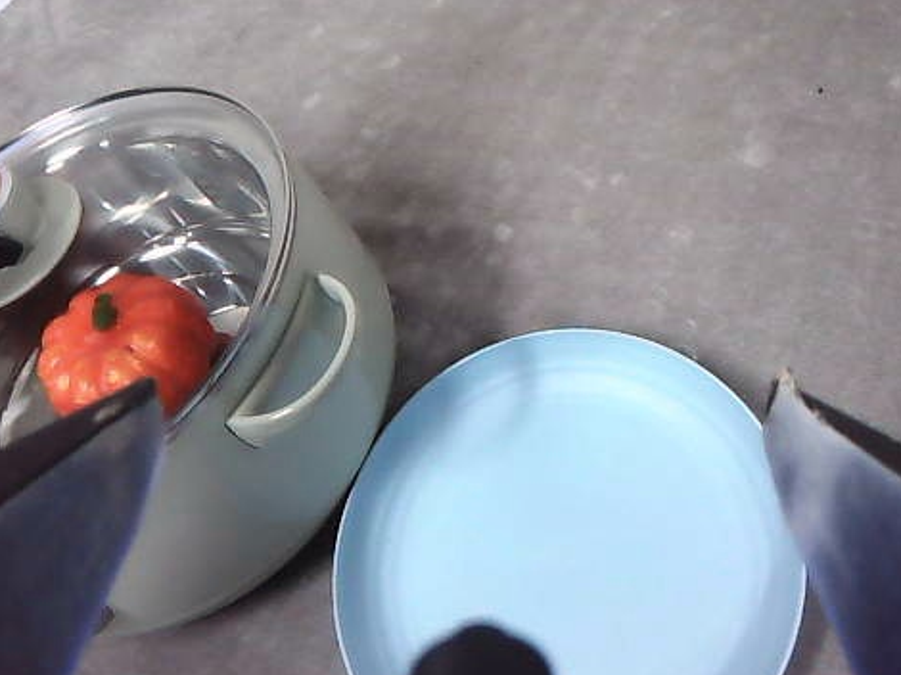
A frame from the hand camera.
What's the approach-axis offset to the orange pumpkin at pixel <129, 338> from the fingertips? 244 millimeters
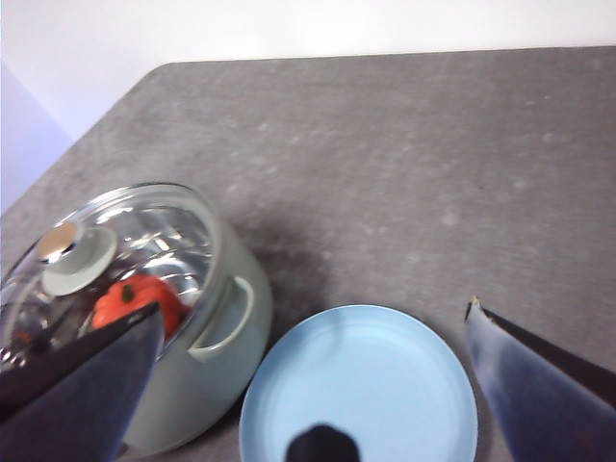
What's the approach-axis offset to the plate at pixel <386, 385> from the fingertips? 199 millimeters
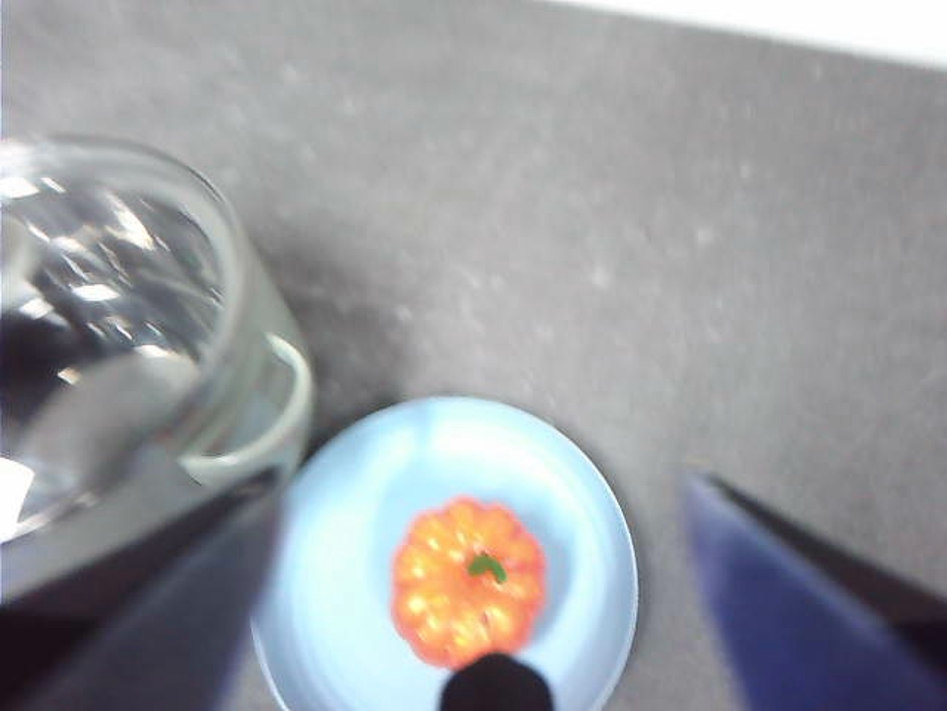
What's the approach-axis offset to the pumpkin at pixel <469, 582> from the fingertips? 137 millimeters
